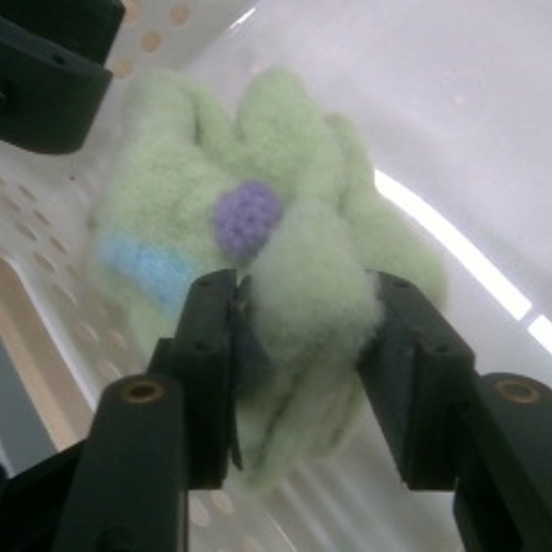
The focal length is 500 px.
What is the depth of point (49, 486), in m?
0.062
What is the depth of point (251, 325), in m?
0.087
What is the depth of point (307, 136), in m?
0.109
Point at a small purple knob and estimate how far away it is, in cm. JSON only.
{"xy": [249, 217], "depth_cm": 9.6}
